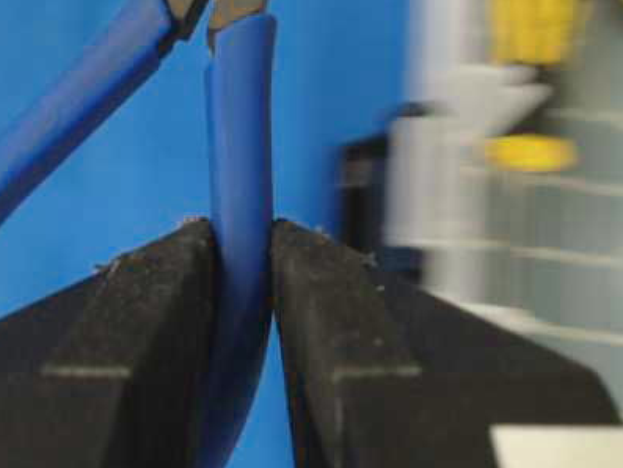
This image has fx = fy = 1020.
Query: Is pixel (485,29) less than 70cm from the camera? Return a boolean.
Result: True
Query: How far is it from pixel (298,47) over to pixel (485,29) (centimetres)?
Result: 6.1cm
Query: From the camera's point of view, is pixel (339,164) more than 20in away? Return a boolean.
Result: False
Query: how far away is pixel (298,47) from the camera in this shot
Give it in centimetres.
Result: 33.8cm
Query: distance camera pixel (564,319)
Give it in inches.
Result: 12.8in
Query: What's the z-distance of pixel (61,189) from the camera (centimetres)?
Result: 32.2cm
